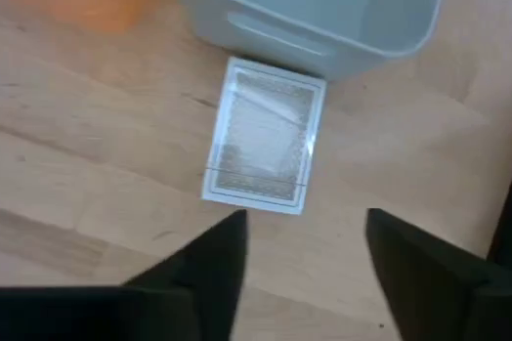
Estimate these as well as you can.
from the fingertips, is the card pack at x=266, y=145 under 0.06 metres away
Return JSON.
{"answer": false}
